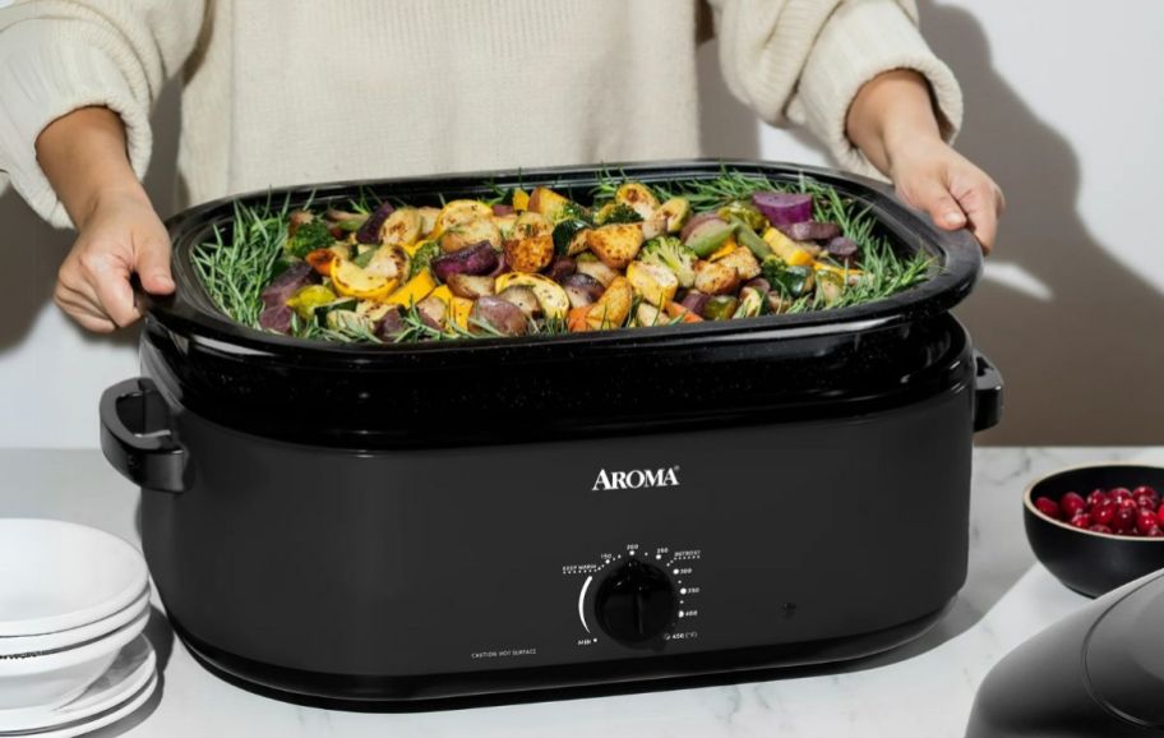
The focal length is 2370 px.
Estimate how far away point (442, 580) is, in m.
1.40
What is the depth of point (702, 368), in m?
1.38
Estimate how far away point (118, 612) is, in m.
1.40
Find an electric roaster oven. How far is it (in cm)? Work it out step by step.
Pixel: (554, 480)
Endpoints: (146, 506), (969, 455)
Size in the image = √((969 − 146)² + (506 − 455)²) = 825 px
Real size ≈ 49.0 cm
Depth = focal length × real size / size in the image = 2370 × 49.0 / 825 = 140.8 cm
